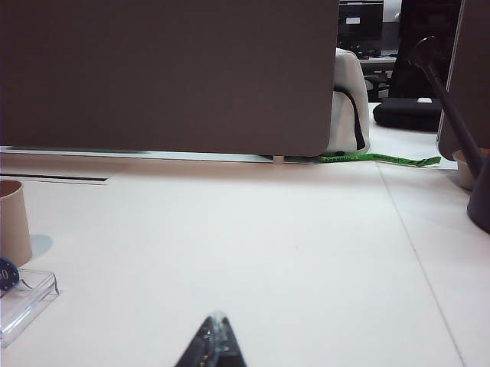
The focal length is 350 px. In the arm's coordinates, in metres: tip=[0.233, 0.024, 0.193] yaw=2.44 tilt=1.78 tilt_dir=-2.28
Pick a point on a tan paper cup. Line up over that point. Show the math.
Tan paper cup: at (16, 248)
Going straight down, the gripper lands: below the image
Offset right in the image ~ -0.279 m
Offset up in the image ~ 0.287 m
Image right, in the arm's axes = (cos(yaw), sin(yaw)) = (cos(2.44), sin(2.44)) = (-0.764, 0.645)
Image up, in the arm's axes = (-sin(yaw), cos(yaw)) = (-0.645, -0.764)
Move = offset right * image right + offset up * image up = -0.279 * (-0.764, 0.645) + 0.287 * (-0.645, -0.764) = (0.028, -0.399) m
Target = tip + move = (0.233, 0.024) + (0.028, -0.399) = (0.261, -0.375) m
Distance to move = sqrt(0.028**2 + (-0.399)**2) = 0.400 m
Lined up before moving (within 0.02 m)? 0.400 >= 0.02, so no
